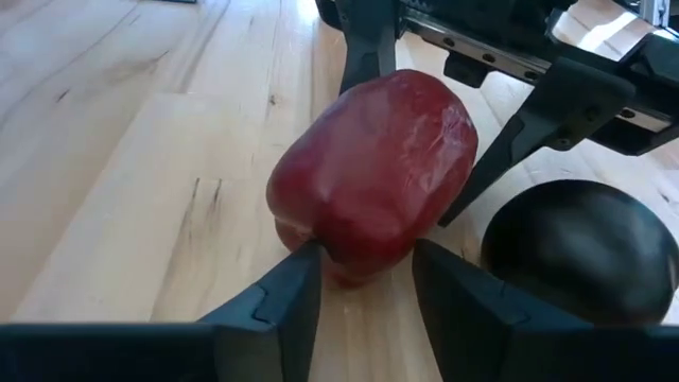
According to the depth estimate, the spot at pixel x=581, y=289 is 10.0 centimeters from the camera.
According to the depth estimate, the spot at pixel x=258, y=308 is 6.2 centimeters from the camera.
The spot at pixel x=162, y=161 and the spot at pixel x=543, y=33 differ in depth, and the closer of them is the spot at pixel x=543, y=33.
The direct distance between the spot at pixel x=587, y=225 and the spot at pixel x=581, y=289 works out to 2.0 centimeters.
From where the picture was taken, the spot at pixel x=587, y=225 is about 10.6 centimeters away.
